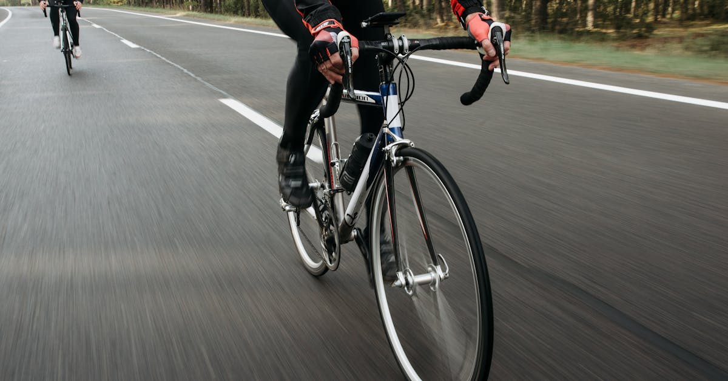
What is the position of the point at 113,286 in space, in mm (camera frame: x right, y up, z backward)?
(-1142, -436, -3059)

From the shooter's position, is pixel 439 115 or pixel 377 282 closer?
pixel 377 282

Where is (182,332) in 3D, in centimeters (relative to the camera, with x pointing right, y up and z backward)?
(-71, -55, -262)

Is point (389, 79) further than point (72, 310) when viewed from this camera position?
No

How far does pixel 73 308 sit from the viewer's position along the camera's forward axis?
2.84 metres

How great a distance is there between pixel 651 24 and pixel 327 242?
14287mm

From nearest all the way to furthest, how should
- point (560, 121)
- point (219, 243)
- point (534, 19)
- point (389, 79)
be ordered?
point (389, 79)
point (219, 243)
point (560, 121)
point (534, 19)

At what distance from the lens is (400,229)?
2205 millimetres

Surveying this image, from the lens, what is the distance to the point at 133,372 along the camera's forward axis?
2.35 m

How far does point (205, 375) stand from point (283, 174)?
1.04 metres

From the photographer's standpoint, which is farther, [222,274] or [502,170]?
[502,170]

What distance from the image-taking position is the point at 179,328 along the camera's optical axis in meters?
2.65

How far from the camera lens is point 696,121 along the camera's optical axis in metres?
5.64

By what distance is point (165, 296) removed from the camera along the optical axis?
2936mm

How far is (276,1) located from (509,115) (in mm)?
4054

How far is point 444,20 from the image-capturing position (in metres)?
22.3

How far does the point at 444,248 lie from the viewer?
6.79 ft

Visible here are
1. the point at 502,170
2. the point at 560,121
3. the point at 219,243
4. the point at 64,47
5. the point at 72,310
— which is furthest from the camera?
the point at 64,47

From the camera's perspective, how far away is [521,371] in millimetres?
2270

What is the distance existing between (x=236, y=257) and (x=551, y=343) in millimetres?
1627

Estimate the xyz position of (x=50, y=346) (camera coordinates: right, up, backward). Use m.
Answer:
(-1.18, -0.59, -2.52)

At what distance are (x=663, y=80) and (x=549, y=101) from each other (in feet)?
5.60

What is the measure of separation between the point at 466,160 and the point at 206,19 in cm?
2495
